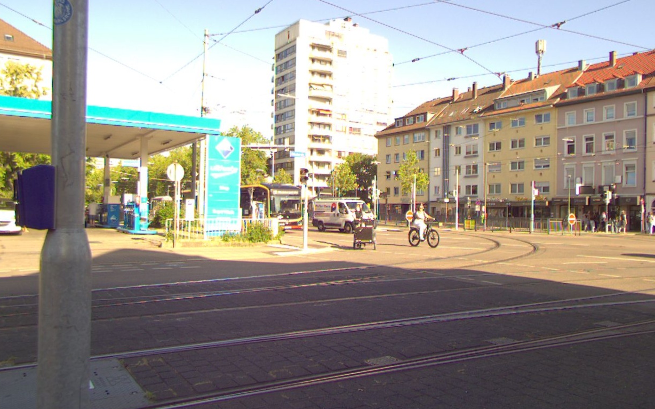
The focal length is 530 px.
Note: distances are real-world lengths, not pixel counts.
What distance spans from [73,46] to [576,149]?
224 feet

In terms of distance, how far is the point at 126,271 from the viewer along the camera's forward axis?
422 inches

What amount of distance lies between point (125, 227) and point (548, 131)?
184ft

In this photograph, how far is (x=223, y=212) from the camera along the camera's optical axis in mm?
19718

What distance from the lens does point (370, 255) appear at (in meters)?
15.1

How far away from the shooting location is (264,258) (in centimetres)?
1432

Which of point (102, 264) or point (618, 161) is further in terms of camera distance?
point (618, 161)

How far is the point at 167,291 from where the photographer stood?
7.99 m

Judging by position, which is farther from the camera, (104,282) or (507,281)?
(507,281)

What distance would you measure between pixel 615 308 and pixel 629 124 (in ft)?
192

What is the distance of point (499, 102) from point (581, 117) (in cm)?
1210

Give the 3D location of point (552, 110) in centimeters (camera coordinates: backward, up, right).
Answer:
(-6550, 1090, 2716)

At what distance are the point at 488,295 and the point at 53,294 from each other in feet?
21.8

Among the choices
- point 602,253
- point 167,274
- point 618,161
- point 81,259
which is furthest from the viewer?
point 618,161

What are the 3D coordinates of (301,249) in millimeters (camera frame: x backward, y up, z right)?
(-17730, -1459, -906)

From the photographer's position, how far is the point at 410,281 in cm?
973

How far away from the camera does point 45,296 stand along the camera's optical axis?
294 inches

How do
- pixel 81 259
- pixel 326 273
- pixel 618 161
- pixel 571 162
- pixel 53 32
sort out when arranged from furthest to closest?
pixel 571 162, pixel 618 161, pixel 81 259, pixel 326 273, pixel 53 32

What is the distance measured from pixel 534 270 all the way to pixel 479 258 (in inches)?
112

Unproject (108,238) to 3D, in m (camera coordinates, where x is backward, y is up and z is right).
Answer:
(-19.45, -1.23, -8.33)

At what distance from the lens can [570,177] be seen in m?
63.5

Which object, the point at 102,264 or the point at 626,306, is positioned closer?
the point at 626,306

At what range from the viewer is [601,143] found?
200ft
